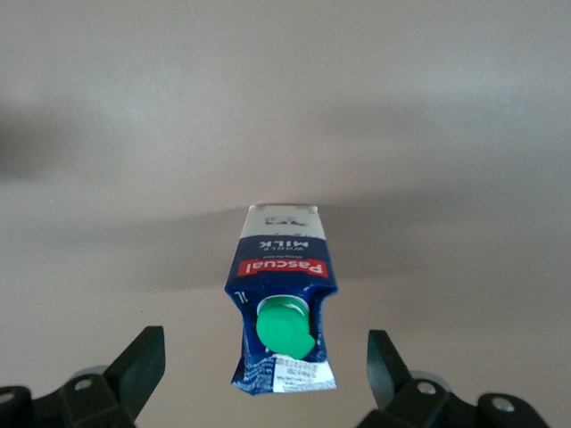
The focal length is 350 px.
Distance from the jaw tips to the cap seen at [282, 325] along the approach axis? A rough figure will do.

3 centimetres ahead.

